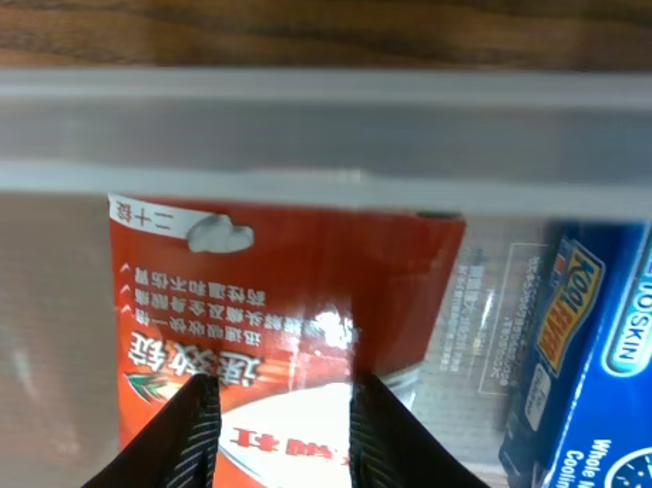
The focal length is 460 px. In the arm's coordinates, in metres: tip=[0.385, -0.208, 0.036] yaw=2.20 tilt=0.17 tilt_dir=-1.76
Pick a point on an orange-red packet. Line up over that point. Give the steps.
Orange-red packet: pixel (276, 296)
Where the gripper would land: (270, 384)
Gap right in the image ≈ 0.001 m
Gap up in the image ≈ 0.022 m
Image right, in the arm's axes = (cos(yaw), sin(yaw)) = (cos(2.20), sin(2.20)) = (-0.589, 0.808)
Image up, in the arm's axes = (-sin(yaw), cos(yaw)) = (-0.808, -0.589)
Move = gap right × image right + gap up × image up = 0.001 × (-0.589, 0.808) + 0.022 × (-0.808, -0.589) = (-0.018, -0.012) m
Goal = tip + move = (0.385, -0.208) + (-0.018, -0.012) = (0.367, -0.220) m
Length of the move = √((-0.018)² + (-0.012)²) = 0.022 m
Lined up before the move (within 0.02 m)? 0.022 ≥ 0.02, so no
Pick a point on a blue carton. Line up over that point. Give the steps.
Blue carton: pixel (615, 426)
Where the gripper would land: (270, 384)
Gap right in the image ≈ 0.076 m
Gap up in the image ≈ -0.010 m
Image right, in the arm's axes = (cos(yaw), sin(yaw)) = (cos(2.20), sin(2.20)) = (-0.589, 0.808)
Image up, in the arm's axes = (-sin(yaw), cos(yaw)) = (-0.808, -0.589)
Move = gap right × image right + gap up × image up = 0.076 × (-0.589, 0.808) + (-0.010) × (-0.808, -0.589) = (-0.037, 0.067) m
Goal = tip + move = (0.385, -0.208) + (-0.037, 0.067) = (0.348, -0.141) m
Length of the move = √((-0.037)² + 0.067²) = 0.077 m
Lined up before the move (within 0.02 m)? 0.077 ≥ 0.02, so no
